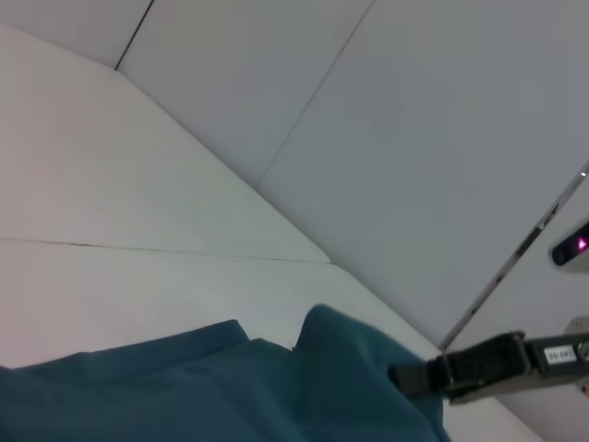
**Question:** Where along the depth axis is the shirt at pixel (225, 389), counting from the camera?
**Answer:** It's about 14 inches away.

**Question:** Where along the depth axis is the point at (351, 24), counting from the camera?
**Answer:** It's about 35 inches away.

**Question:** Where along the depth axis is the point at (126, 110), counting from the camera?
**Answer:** It's about 35 inches away.

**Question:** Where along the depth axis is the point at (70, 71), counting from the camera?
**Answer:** It's about 36 inches away.

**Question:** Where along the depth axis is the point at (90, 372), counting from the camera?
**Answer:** It's about 13 inches away.

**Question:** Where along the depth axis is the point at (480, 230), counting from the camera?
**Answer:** It's about 30 inches away.

